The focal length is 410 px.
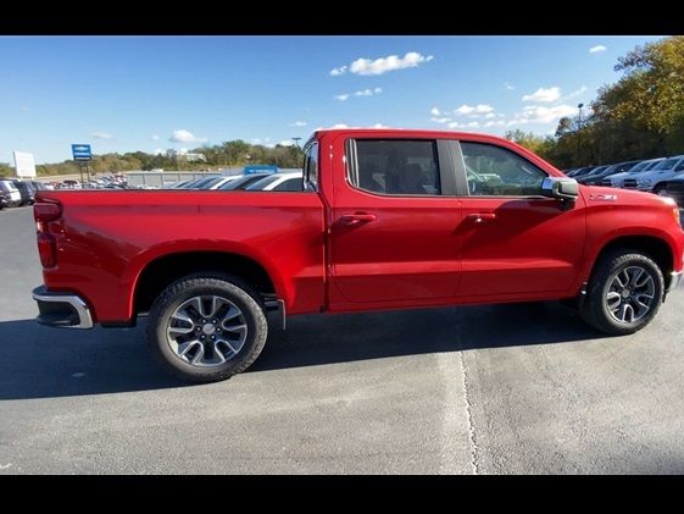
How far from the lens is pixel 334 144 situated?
3471mm

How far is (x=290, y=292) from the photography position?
3363 millimetres

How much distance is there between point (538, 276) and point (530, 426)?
151 cm

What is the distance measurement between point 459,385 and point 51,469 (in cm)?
270

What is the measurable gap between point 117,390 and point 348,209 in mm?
2331

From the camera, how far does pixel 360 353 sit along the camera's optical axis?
3.84m

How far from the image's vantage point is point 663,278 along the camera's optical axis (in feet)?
13.2

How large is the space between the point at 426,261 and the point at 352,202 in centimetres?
80

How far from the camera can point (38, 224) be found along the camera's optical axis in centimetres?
304

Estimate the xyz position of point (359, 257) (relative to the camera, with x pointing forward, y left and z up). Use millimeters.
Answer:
(3367, -140, 0)

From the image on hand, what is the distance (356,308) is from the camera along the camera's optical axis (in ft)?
11.4

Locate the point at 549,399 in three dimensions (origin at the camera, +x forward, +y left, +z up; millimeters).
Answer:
(2923, -1477, -1016)

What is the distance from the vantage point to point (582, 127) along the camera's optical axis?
44.9 meters

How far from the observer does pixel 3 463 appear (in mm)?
2526

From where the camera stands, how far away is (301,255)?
3.31 metres

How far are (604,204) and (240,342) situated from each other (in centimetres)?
344

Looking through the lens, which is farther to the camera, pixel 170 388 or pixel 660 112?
pixel 660 112

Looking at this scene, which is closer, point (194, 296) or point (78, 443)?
point (78, 443)

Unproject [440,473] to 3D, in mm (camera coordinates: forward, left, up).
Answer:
(2261, -541, -1181)

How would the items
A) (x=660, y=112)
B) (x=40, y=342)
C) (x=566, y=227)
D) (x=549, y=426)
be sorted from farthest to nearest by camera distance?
(x=660, y=112) → (x=40, y=342) → (x=566, y=227) → (x=549, y=426)

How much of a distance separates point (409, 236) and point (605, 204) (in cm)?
192

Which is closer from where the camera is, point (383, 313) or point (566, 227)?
point (566, 227)

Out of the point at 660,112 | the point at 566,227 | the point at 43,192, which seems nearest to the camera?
the point at 43,192
